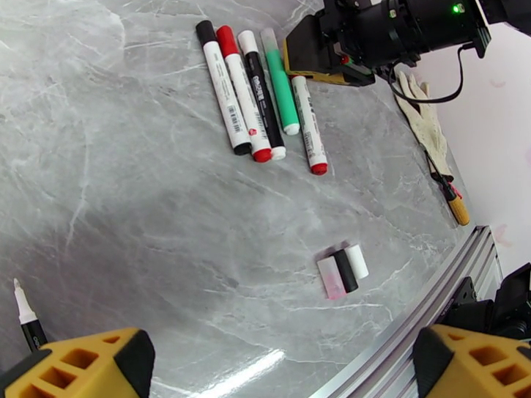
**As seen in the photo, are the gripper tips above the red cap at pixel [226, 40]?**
No.

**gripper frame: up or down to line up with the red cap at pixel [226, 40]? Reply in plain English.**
In the gripper's own frame, the vertical direction toward the red cap at pixel [226, 40] is up.

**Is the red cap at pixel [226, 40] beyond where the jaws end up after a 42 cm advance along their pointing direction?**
no

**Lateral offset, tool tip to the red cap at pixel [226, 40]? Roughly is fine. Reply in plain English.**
Seen from the wrist camera, the red cap at pixel [226, 40] is offset from the fingertips by 6 cm to the left.

